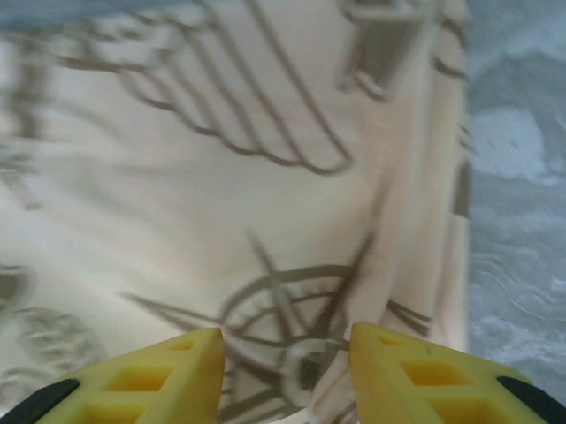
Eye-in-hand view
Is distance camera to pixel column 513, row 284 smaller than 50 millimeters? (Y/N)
N
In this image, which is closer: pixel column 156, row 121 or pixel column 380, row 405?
Pixel column 380, row 405 is nearer.
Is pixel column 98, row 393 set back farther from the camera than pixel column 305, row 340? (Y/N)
N
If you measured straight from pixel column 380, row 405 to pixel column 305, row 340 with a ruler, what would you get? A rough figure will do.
Around 46 millimeters, point to point.
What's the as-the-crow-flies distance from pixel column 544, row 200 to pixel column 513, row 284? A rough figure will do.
Roughly 28 millimeters.
